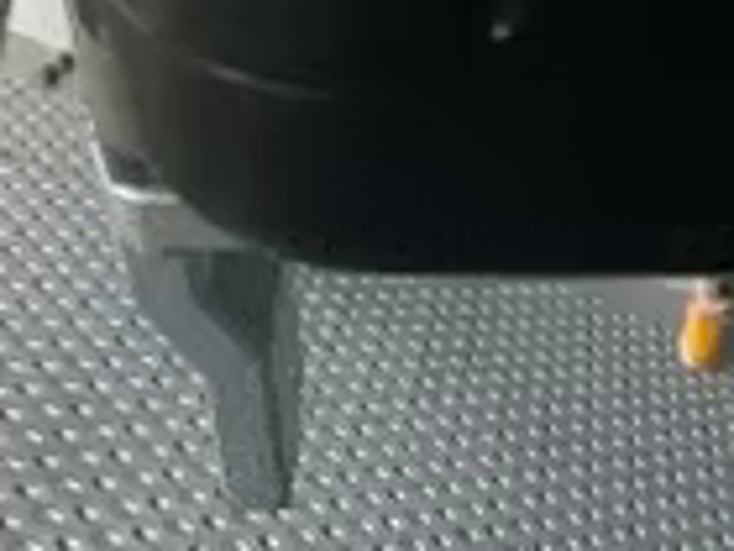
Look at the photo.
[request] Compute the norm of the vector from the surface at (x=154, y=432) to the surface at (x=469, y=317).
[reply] ~0.225 m
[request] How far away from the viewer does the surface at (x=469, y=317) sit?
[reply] ~0.768 m
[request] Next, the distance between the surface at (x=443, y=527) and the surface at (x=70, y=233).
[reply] ~0.223 m
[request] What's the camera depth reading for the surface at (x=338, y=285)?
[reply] ~0.751 m
